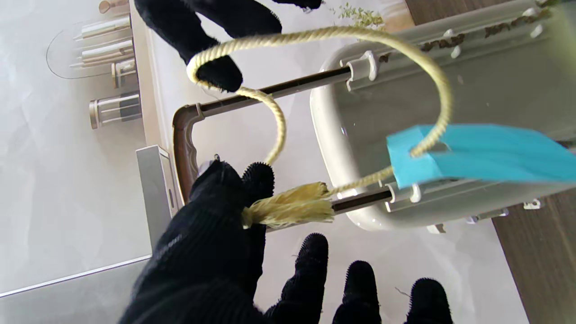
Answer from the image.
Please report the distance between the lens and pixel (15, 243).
17.3 inches

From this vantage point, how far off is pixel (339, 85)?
8.5 inches

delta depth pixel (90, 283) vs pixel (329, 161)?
6.9 inches

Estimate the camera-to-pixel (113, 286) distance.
16.1 inches

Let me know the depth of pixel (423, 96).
8.1 inches

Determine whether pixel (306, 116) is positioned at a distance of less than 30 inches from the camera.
yes

